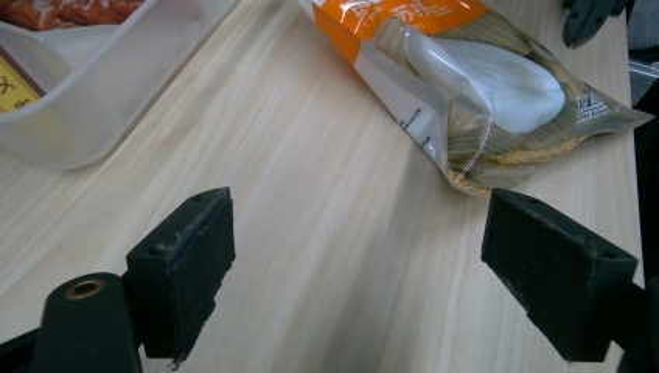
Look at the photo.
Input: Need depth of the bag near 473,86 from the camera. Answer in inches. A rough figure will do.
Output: Roughly 6 inches.
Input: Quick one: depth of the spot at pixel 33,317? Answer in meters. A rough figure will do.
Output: Roughly 0.14 meters.
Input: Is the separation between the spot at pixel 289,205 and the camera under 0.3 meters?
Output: Yes.
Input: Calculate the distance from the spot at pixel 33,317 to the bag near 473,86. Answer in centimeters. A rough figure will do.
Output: Roughly 21 centimeters.
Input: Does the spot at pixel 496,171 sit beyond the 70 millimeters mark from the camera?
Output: Yes.
